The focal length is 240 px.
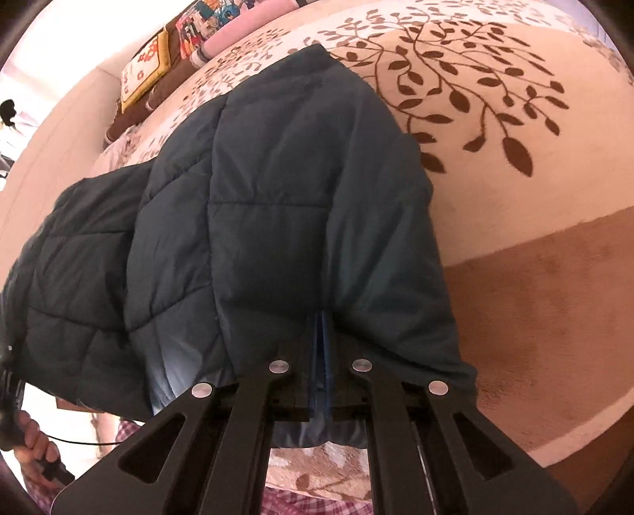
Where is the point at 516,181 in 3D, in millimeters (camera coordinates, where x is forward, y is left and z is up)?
(111, -129, 50)

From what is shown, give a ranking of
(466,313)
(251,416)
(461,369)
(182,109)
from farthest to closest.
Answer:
1. (182,109)
2. (466,313)
3. (461,369)
4. (251,416)

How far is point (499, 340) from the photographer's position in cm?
10.0

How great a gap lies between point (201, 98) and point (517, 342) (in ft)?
2.084

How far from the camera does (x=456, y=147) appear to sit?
5.42 inches

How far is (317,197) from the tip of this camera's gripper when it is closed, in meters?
0.070

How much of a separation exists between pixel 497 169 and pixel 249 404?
0.596ft

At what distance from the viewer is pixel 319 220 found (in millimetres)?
128

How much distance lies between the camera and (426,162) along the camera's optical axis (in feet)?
0.478

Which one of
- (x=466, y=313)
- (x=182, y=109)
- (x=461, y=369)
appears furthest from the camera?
(x=182, y=109)

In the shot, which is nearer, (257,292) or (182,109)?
(257,292)

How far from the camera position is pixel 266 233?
131mm

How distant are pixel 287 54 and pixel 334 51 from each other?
11.7cm

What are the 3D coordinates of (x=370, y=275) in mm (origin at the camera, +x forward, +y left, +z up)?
(115, -26, -7)

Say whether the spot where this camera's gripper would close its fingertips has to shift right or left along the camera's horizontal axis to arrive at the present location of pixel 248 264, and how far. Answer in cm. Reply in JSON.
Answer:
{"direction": "left", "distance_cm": 3.7}

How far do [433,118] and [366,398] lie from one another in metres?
0.192

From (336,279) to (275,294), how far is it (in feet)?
0.105

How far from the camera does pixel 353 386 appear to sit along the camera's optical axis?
7.2 cm

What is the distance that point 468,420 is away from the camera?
0.049 metres

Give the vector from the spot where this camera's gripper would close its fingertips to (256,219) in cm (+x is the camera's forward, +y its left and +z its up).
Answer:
(0.4, 3.4, 5.9)

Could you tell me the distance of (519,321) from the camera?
3.78 inches

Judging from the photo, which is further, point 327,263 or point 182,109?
point 182,109

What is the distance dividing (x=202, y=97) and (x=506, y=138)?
56.1cm

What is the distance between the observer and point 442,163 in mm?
140

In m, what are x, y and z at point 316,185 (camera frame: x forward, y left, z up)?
(0.129, -0.001, 0.040)

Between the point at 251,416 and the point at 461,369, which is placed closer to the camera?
the point at 251,416

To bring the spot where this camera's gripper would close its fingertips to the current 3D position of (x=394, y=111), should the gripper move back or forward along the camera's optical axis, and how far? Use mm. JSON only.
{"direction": "forward", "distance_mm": 41}
